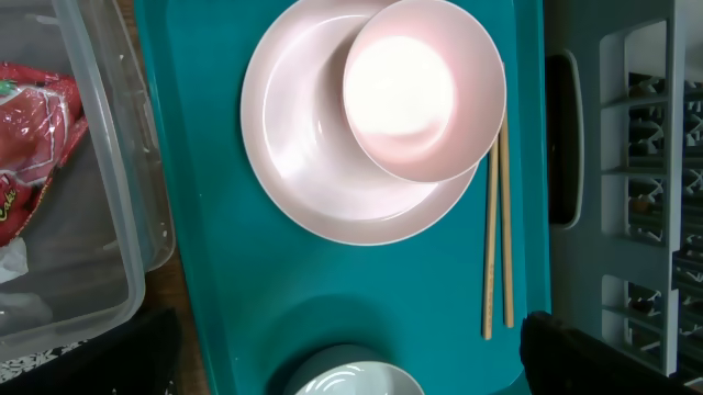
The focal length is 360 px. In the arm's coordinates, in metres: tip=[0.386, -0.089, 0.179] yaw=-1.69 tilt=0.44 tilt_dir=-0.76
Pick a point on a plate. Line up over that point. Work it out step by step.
Plate: at (363, 207)
Going straight down, the gripper lands at: (285, 217)
Offset right in the picture ≈ 0.059 m
Offset up in the picture ≈ 0.007 m
Picture right, in the arm's axes = (cos(yaw), sin(yaw)) = (cos(-1.69), sin(-1.69)) = (-0.119, -0.993)
Picture up, in the arm's axes = (-sin(yaw), cos(yaw)) = (0.993, -0.119)
Move = offset right * picture right + offset up * picture up = 0.059 * (-0.119, -0.993) + 0.007 * (0.993, -0.119) = (0.000, -0.059) m
Goal = tip + move = (0.386, -0.089) + (0.000, -0.059) = (0.386, -0.148) m
Distance to move = sqrt(0.000^2 + (-0.059)^2) = 0.059 m
Lined up already (within 0.02 m)? 0.059 >= 0.02, so no
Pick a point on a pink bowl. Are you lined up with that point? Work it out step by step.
Pink bowl: at (423, 69)
Going straight down, the gripper lands at: (285, 217)
Offset right in the picture ≈ 0.106 m
Offset up in the picture ≈ 0.114 m
Picture right, in the arm's axes = (cos(yaw), sin(yaw)) = (cos(-1.69), sin(-1.69)) = (-0.119, -0.993)
Picture up, in the arm's axes = (-sin(yaw), cos(yaw)) = (0.993, -0.119)
Move = offset right * picture right + offset up * picture up = 0.106 * (-0.119, -0.993) + 0.114 * (0.993, -0.119) = (0.101, -0.119) m
Goal = tip + move = (0.386, -0.089) + (0.101, -0.119) = (0.487, -0.208) m
Distance to move = sqrt(0.101^2 + (-0.119)^2) = 0.156 m
Lined up (within 0.02 m)? 0.156 >= 0.02, so no
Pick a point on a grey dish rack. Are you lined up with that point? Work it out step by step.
Grey dish rack: at (623, 114)
Going straight down, the gripper lands at: (285, 217)
Offset right in the picture ≈ 0.243 m
Offset up in the picture ≈ 0.079 m
Picture right, in the arm's axes = (cos(yaw), sin(yaw)) = (cos(-1.69), sin(-1.69)) = (-0.119, -0.993)
Picture up, in the arm's axes = (-sin(yaw), cos(yaw)) = (0.993, -0.119)
Move = offset right * picture right + offset up * picture up = 0.243 * (-0.119, -0.993) + 0.079 * (0.993, -0.119) = (0.050, -0.251) m
Goal = tip + move = (0.386, -0.089) + (0.050, -0.251) = (0.436, -0.340) m
Distance to move = sqrt(0.050^2 + (-0.251)^2) = 0.256 m
Lined up (within 0.02 m)? 0.256 >= 0.02, so no
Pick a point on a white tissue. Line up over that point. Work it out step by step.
White tissue: at (18, 248)
Going straight down, the gripper lands at: (285, 217)
Offset right in the picture ≈ -0.164 m
Offset up in the picture ≈ -0.012 m
Picture right, in the arm's axes = (cos(yaw), sin(yaw)) = (cos(-1.69), sin(-1.69)) = (-0.119, -0.993)
Picture up, in the arm's axes = (-sin(yaw), cos(yaw)) = (0.993, -0.119)
Move = offset right * picture right + offset up * picture up = -0.164 * (-0.119, -0.993) + (-0.012) * (0.993, -0.119) = (0.008, 0.164) m
Goal = tip + move = (0.386, -0.089) + (0.008, 0.164) = (0.394, 0.075) m
Distance to move = sqrt(0.008^2 + 0.164^2) = 0.164 m
Lined up already (within 0.02 m)? 0.164 >= 0.02, so no
